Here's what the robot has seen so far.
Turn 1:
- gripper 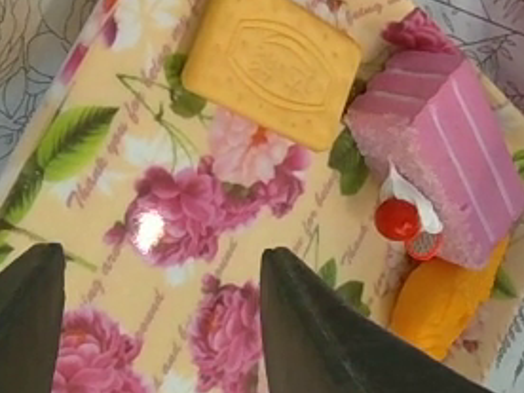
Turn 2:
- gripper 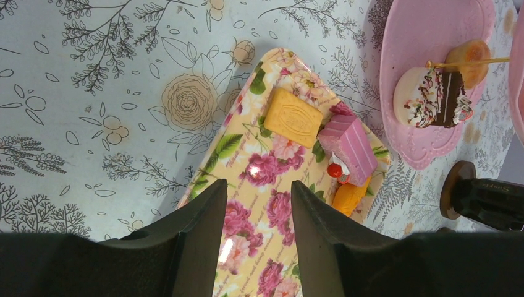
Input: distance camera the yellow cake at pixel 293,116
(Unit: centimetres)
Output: Roughly 22 centimetres
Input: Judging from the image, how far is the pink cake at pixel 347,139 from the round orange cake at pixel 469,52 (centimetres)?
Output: Roughly 24 centimetres
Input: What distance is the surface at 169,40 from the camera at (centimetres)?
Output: Roughly 17 centimetres
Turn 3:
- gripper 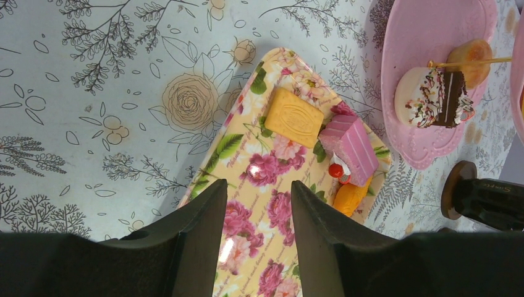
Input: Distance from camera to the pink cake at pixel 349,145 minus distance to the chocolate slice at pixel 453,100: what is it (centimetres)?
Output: Roughly -10 centimetres
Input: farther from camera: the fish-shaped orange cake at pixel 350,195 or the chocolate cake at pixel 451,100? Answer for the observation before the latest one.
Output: The chocolate cake
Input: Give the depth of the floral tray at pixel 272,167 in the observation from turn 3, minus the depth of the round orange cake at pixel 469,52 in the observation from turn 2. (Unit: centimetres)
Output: -10 centimetres
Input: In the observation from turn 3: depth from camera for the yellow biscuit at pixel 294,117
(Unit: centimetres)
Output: Roughly 22 centimetres
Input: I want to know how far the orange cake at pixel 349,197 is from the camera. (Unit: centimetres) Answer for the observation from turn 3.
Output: Roughly 27 centimetres
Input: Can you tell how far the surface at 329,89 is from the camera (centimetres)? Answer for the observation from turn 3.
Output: Roughly 23 centimetres
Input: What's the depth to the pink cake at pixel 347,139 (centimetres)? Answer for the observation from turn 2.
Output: Roughly 24 centimetres
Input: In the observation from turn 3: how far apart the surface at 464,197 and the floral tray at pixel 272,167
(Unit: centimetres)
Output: Roughly 39 centimetres
